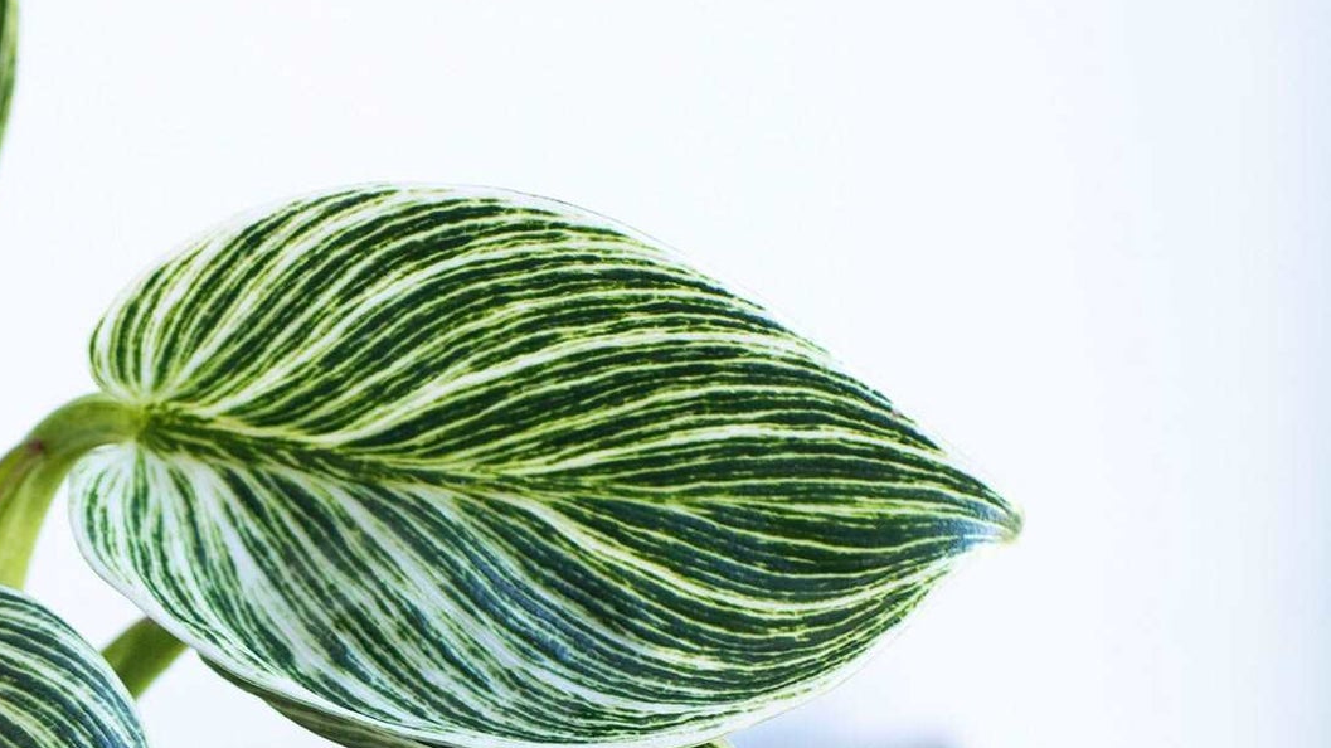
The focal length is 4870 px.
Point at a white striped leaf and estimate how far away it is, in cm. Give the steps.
Position in the image: (499, 482)
Opposite edges: (102, 387), (1013, 527)
Apparent span = √((1013 − 102)² + (527 − 387)²) = 922 px
Actual span ≈ 9.0 cm
Distance from the camera = focal length × actual span ÷ apparent span = 4870 × 9.0 ÷ 922 = 47.5 cm
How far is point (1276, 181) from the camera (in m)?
0.785
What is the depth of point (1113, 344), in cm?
79.1
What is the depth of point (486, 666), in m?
0.473
